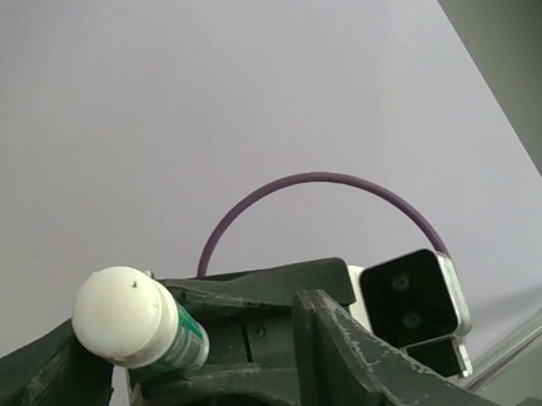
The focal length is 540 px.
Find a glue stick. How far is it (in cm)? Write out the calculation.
Position in the image: (134, 326)
Endpoints: (122, 366), (162, 285)
Span in the image = √((162 − 122)² + (366 − 285)²) = 90 px
True span ≈ 1.8 cm
Distance = focal length × true span ÷ span in the image = 540 × 1.8 ÷ 90 = 10.8 cm
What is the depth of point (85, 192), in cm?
76.0
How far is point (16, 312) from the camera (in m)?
0.780
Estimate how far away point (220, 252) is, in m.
0.795
